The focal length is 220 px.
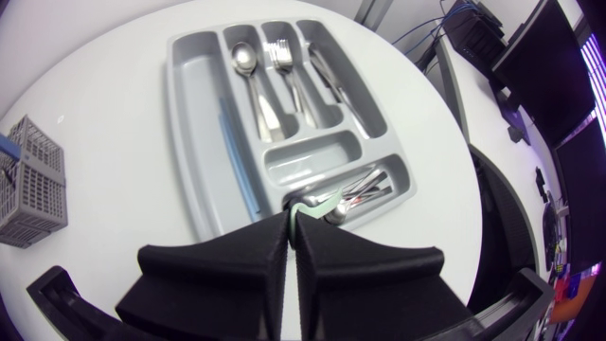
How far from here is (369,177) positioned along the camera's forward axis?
0.955 feet

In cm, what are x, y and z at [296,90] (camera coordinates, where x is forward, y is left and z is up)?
(32.7, -0.4, 10.9)

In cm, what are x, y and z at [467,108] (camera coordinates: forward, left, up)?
(45.9, -49.8, 14.7)

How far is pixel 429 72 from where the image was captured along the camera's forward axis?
1.016 meters

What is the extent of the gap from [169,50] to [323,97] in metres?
0.250

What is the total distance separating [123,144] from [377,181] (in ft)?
1.251

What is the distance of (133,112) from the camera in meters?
0.269

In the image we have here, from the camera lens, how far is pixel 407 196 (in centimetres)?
26.7

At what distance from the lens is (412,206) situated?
299mm

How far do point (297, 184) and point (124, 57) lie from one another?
17.25 inches

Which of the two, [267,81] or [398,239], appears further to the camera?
[267,81]

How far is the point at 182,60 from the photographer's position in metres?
0.305

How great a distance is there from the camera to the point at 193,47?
303 mm

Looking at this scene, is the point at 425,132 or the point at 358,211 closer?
the point at 358,211

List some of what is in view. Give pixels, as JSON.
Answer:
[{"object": "pale green utensil", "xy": [320, 207]}]

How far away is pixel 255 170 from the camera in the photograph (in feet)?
0.803

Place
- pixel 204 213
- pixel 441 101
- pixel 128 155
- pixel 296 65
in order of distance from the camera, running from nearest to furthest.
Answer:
pixel 204 213 → pixel 128 155 → pixel 296 65 → pixel 441 101

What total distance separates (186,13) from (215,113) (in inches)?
13.22
